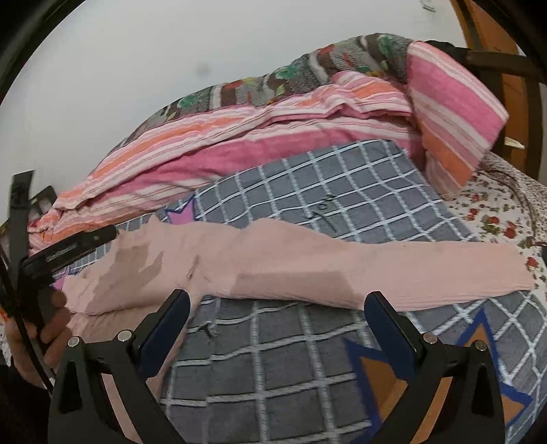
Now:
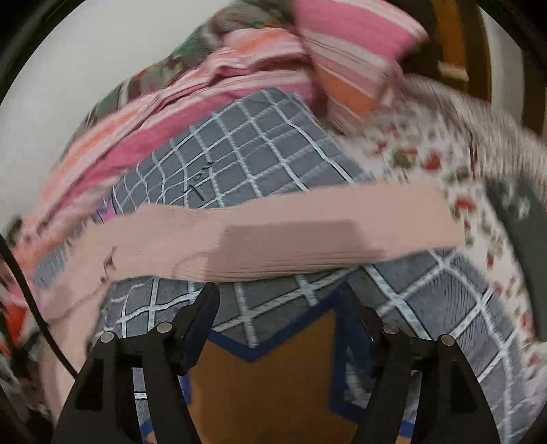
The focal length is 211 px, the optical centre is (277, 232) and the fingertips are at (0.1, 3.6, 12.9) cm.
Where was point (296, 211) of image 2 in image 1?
[436, 259]
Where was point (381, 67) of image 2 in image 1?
[484, 148]
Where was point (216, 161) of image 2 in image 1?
[339, 196]
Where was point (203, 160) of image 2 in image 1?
[321, 191]
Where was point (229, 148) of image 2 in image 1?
[350, 187]
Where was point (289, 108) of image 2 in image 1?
[402, 163]
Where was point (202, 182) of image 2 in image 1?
[332, 213]
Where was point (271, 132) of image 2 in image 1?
[390, 181]
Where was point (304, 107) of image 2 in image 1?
[412, 164]
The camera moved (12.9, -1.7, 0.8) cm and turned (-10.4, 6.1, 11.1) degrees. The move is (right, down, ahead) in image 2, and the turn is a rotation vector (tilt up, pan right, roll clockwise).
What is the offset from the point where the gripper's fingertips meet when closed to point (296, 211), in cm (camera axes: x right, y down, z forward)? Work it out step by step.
In image 1: (436, 259)
Lens distortion: too large to triangulate
Estimated depth ≈ 17.2 cm
Right of the camera = (x - centre x) * depth / focal length = (296 - 277) * 17.2 / 211 = 1.5 cm
Down from the camera = (y - centre y) * depth / focal length = (211 - 232) * 17.2 / 211 = -1.7 cm
Offset = (right, down, depth) - fingertips = (1.5, -1.7, 17.2) - (0.1, 3.6, 12.9) = (1.4, -5.3, 4.3) cm
Between the fingers? no
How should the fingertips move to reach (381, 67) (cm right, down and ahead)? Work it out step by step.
In image 1: (484, 148)
Lens distortion: too large to triangulate
Estimated depth ≈ 15.9 cm
Right of the camera ≈ 11.6 cm
Down from the camera ≈ -18.4 cm
Offset = (right, down, depth) - fingertips = (11.6, -18.4, 15.9) - (0.1, 3.6, 12.9) = (11.5, -22.0, 3.0) cm
Between the fingers? no
